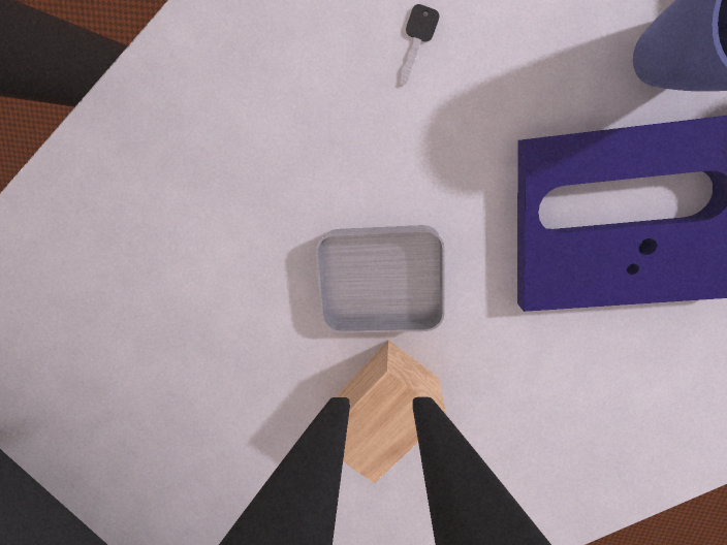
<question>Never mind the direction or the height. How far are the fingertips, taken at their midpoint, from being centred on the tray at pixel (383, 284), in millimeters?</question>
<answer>26</answer>
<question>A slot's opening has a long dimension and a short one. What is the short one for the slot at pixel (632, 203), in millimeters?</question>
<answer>37</answer>
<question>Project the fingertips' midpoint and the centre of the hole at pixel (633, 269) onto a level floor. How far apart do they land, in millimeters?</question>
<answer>192</answer>
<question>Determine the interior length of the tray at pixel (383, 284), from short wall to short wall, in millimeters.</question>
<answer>103</answer>
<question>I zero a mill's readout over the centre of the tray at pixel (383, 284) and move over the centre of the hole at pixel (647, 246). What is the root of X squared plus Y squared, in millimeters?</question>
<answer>210</answer>
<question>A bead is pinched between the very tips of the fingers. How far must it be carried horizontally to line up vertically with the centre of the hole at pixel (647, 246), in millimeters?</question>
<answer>199</answer>
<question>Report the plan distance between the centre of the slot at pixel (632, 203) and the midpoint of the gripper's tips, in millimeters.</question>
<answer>187</answer>
